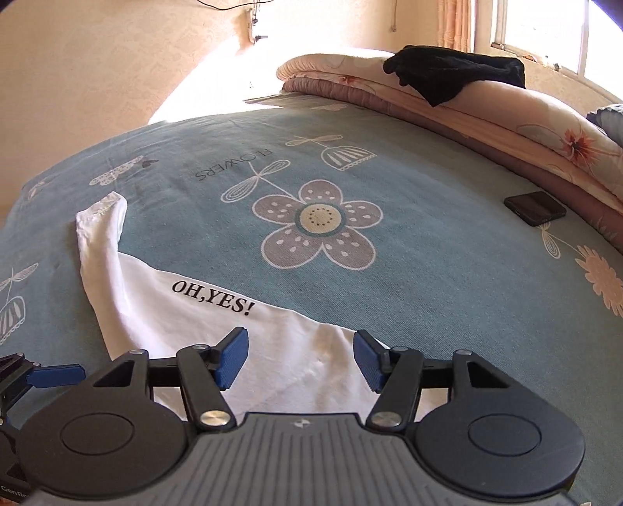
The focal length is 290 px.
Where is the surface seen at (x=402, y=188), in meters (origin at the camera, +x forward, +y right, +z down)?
(0.404, 0.150, -0.117)

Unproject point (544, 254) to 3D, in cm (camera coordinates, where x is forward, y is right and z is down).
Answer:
(30.6, 34.7, -1.9)

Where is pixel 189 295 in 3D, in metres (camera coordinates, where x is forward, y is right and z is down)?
(0.265, -0.108, 0.027)

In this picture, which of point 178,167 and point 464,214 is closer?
point 464,214

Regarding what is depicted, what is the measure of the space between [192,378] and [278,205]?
32.0 centimetres

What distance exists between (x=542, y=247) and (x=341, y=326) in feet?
1.107

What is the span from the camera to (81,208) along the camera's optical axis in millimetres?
413

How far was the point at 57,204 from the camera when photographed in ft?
1.436

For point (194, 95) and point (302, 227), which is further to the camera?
point (194, 95)

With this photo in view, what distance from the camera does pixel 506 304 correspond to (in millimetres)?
250

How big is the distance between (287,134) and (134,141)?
1.395 feet

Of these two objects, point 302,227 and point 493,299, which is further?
point 302,227

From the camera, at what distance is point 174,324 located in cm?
24.0

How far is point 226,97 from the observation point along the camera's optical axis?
1.334 metres

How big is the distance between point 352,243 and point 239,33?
1.498 meters

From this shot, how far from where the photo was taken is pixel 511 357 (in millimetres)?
207

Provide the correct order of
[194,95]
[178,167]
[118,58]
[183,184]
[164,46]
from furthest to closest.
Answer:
[194,95] > [164,46] > [118,58] > [178,167] > [183,184]

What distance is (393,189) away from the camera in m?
0.402

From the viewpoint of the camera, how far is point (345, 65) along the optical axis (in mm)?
712

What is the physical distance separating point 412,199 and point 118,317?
38.7cm

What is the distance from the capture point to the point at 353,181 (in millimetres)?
414

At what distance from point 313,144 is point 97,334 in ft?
1.540

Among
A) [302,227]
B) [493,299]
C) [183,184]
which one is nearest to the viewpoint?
[493,299]
